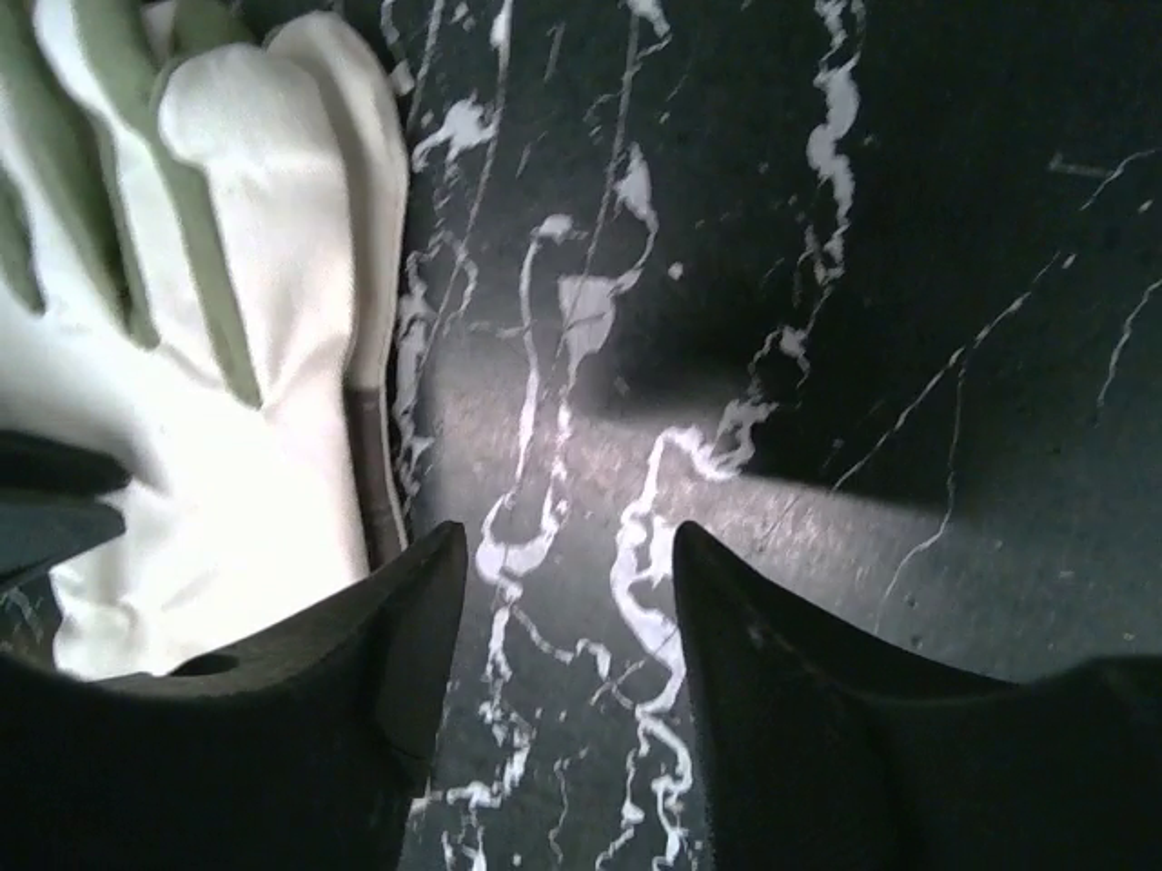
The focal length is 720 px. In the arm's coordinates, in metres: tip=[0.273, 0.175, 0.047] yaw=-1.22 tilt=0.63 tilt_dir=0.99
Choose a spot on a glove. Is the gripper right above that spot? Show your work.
Glove: pixel (187, 236)
Going straight down, the gripper lands at: (621, 482)
Error right in the picture ≈ -0.094 m
Error up in the picture ≈ 0.058 m
Picture right, in the arm's axes = (cos(yaw), sin(yaw)) = (cos(-1.22), sin(-1.22)) = (0.344, -0.939)
Picture up, in the arm's axes = (-sin(yaw), cos(yaw)) = (0.939, 0.344)
Move = error right * picture right + error up * picture up = -0.094 * (0.344, -0.939) + 0.058 * (0.939, 0.344) = (0.022, 0.108) m
Target = tip + move = (0.273, 0.175) + (0.022, 0.108) = (0.295, 0.283) m
Distance to move = sqrt(0.022^2 + 0.108^2) = 0.110 m
Lined up (within 0.02 m)? 0.110 >= 0.02, so no
